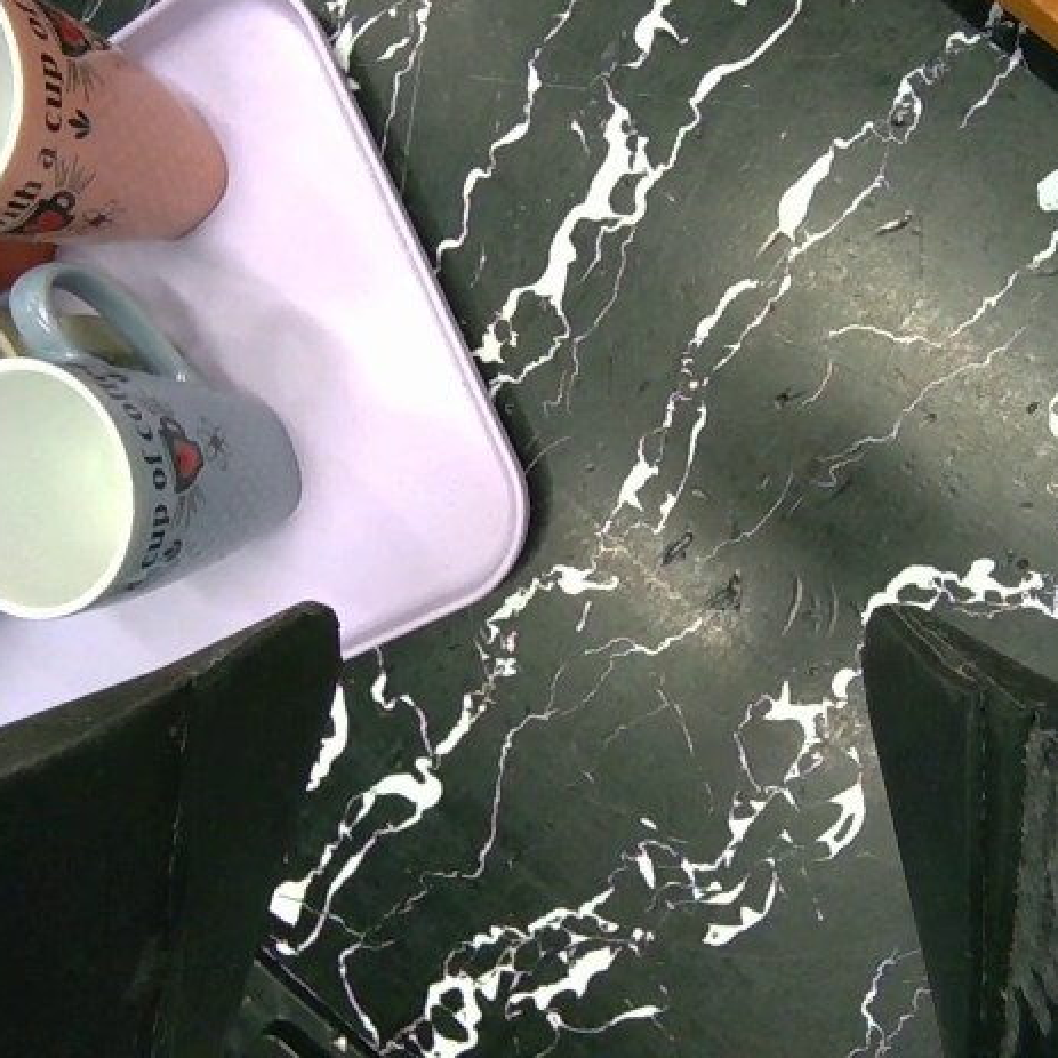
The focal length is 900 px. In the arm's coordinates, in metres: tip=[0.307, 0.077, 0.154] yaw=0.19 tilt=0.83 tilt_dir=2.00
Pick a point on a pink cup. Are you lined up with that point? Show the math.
Pink cup: at (49, 142)
Spot straight below the gripper: (721, 534)
Offset right in the picture: about -0.162 m
Offset up in the picture: about 0.106 m
Picture right, in the arm's axes = (cos(yaw), sin(yaw)) = (cos(0.19), sin(0.19)) = (0.982, 0.189)
Picture up, in the arm's axes = (-sin(yaw), cos(yaw)) = (-0.189, 0.982)
Move = offset right * picture right + offset up * picture up = -0.162 * (0.982, 0.189) + 0.106 * (-0.189, 0.982) = (-0.179, 0.073) m
New position = tip + move = (0.307, 0.077) + (-0.179, 0.073) = (0.128, 0.150) m
Distance to move = sqrt((-0.179)^2 + 0.073^2) = 0.193 m
Lined up (within 0.02 m)? 0.193 >= 0.02, so no
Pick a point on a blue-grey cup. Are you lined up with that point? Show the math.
Blue-grey cup: at (85, 481)
Spot straight below the gripper: (721, 534)
Offset right in the picture: about -0.155 m
Offset up in the picture: about 0.020 m
Picture right, in the arm's axes = (cos(yaw), sin(yaw)) = (cos(0.19), sin(0.19)) = (0.982, 0.189)
Picture up, in the arm's axes = (-sin(yaw), cos(yaw)) = (-0.189, 0.982)
Move = offset right * picture right + offset up * picture up = -0.155 * (0.982, 0.189) + 0.020 * (-0.189, 0.982) = (-0.156, -0.010) m
New position = tip + move = (0.307, 0.077) + (-0.156, -0.010) = (0.151, 0.067) m
Distance to move = sqrt((-0.156)^2 + (-0.010)^2) = 0.156 m
Lined up (within 0.02 m)? 0.156 >= 0.02, so no
